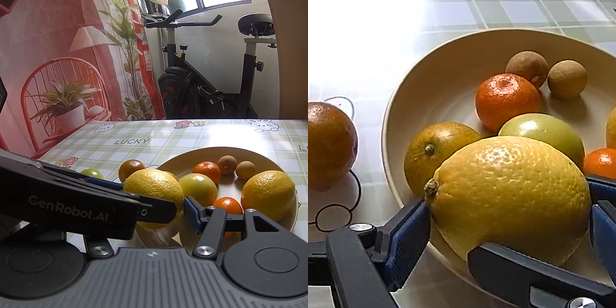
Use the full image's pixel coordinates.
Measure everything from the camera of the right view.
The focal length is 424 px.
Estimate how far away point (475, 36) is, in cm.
27.2
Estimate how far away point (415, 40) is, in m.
0.300
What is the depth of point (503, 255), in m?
0.122
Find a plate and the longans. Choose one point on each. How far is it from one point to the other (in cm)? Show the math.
Plate: pixel (449, 65), depth ≈ 26.0 cm
Longans: pixel (566, 79), depth ≈ 27.4 cm
Gap in the image plane ≈ 7.5 cm
Depth gap = 27.4 - 26.0 = 1.4 cm
Straight-line distance = √(gap in the image plane² + depth gap²) = √(7.5² + 1.4²) = 7.6 cm
